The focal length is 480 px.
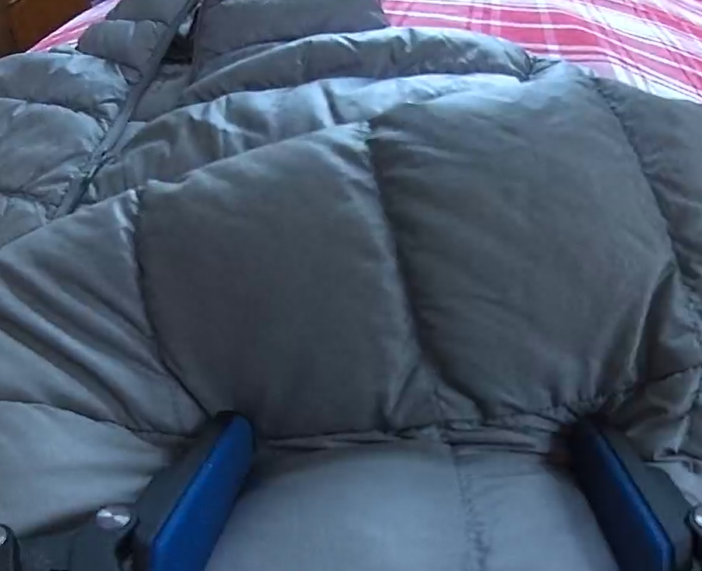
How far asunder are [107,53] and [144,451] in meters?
0.221

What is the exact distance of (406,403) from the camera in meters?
0.099

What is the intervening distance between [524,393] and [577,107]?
7.6 cm

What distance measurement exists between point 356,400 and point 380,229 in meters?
0.038

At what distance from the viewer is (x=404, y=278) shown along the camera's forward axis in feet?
0.338

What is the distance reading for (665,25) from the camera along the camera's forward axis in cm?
32.4

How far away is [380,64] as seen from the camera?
7.08 inches

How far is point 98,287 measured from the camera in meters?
0.112

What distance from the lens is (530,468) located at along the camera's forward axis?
0.091 metres

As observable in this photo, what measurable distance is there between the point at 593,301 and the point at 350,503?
67 mm

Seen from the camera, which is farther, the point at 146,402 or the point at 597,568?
the point at 146,402

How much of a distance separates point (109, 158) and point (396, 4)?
256 mm

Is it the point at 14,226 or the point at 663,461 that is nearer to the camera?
the point at 663,461

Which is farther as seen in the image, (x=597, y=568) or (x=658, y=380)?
(x=658, y=380)

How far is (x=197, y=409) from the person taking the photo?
10.8 cm

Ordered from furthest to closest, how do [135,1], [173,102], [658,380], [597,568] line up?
[135,1], [173,102], [658,380], [597,568]

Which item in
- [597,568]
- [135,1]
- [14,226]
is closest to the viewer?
[597,568]

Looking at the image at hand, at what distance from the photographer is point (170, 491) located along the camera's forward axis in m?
0.078

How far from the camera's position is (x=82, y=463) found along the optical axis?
8.8cm

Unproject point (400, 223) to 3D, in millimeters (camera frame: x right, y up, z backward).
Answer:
(11, 14, -105)

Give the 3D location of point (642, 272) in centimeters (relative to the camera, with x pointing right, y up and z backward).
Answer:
(6.6, 0.3, -9.3)

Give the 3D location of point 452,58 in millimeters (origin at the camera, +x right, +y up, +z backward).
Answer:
(40, 95, -179)

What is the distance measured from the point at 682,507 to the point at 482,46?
188mm
